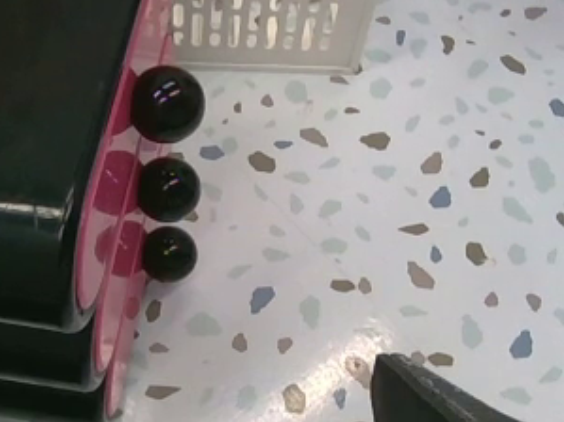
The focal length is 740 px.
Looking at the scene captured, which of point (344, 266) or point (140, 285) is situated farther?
point (344, 266)

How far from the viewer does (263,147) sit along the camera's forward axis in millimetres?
476

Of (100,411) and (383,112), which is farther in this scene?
(383,112)

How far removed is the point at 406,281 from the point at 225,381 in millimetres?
122

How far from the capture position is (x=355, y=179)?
47.1 cm

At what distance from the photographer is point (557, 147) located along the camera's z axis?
19.88 inches

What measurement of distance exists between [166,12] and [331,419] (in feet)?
0.715

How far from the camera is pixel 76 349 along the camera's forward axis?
0.877ft

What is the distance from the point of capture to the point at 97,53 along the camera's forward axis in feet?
0.850

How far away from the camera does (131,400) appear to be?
14.68 inches

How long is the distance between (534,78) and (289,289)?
248 mm

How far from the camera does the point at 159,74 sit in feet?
0.924

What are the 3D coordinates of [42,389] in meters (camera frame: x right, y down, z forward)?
(-0.103, 0.076, 0.303)

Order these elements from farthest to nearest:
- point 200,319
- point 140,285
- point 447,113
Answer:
point 447,113 > point 200,319 > point 140,285

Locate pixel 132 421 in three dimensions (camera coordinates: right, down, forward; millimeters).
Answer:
(-76, 108, 367)

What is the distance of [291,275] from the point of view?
1.400 feet

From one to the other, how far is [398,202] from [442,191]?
3.0 centimetres

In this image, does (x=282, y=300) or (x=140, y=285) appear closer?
(x=140, y=285)

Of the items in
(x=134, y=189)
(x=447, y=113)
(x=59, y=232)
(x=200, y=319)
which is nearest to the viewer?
(x=59, y=232)

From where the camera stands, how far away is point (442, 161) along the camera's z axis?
487mm

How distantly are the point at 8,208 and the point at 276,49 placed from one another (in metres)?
0.312

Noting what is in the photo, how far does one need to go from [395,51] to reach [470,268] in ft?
0.582

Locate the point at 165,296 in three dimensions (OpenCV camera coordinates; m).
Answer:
(-0.066, 0.048, 0.408)
